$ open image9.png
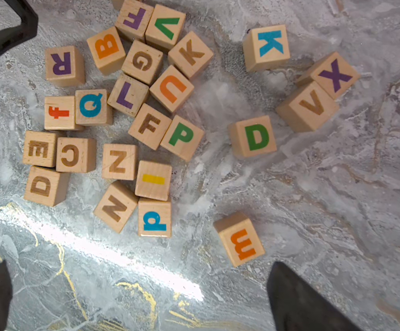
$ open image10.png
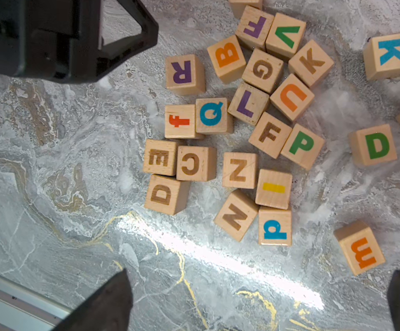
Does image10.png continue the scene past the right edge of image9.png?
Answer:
no
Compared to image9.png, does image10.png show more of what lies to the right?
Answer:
no
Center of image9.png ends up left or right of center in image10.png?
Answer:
right
